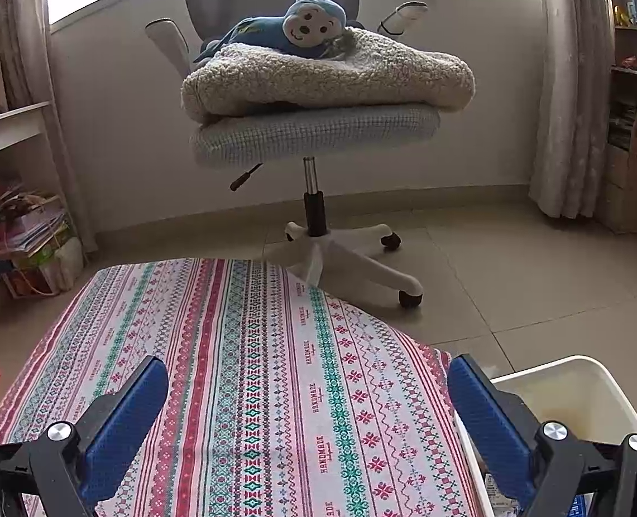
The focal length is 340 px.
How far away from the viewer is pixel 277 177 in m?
1.319

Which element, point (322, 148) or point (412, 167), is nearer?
point (322, 148)

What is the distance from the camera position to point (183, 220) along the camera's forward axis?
1356 mm

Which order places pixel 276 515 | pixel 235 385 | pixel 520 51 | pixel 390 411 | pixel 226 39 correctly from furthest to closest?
pixel 520 51
pixel 226 39
pixel 235 385
pixel 390 411
pixel 276 515

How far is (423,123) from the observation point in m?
0.576

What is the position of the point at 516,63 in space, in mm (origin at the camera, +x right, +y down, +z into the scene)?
(828, -816, 1092)

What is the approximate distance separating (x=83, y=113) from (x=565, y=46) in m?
1.872

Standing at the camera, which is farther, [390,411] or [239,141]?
[239,141]

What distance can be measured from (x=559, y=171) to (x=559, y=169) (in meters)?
0.010

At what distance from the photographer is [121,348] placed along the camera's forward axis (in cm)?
43.9

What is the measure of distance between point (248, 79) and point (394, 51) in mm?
267

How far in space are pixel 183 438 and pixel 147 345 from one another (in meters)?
0.173

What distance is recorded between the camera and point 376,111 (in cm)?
54.7

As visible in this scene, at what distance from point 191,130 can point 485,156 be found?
1.205m

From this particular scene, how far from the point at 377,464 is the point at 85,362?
1.411 ft

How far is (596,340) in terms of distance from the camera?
2.157ft

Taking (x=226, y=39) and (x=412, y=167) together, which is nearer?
(x=226, y=39)

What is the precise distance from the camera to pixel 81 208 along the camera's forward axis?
119.9 cm

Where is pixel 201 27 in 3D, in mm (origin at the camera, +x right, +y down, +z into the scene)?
(-315, -638, 751)

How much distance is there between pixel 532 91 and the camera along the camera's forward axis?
45.09 inches

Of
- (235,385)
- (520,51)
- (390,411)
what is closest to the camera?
(390,411)

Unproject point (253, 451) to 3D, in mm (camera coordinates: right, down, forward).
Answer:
(-63, 190, 297)

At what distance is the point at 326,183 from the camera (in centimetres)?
134.4
